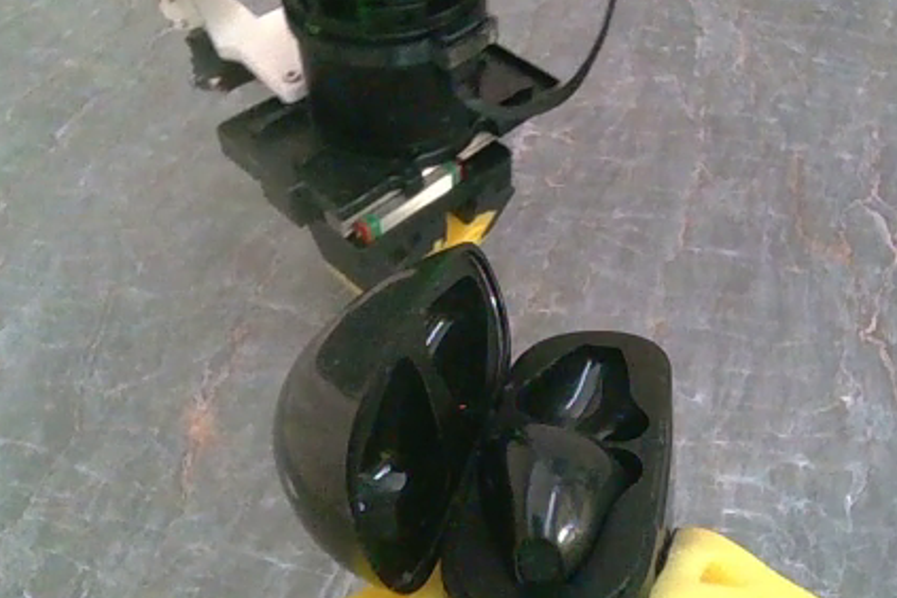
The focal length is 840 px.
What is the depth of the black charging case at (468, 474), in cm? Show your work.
Physical size ≈ 3.9 cm
Edges: (289, 377), (655, 575)
Size in the image = √((655 − 289)² + (575 − 377)²) = 416 px
Depth = focal length × physical size / size in the image = 840 × 3.9 / 416 = 7.9 cm
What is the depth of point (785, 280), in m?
0.371
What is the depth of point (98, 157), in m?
0.428
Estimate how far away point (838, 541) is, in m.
0.298
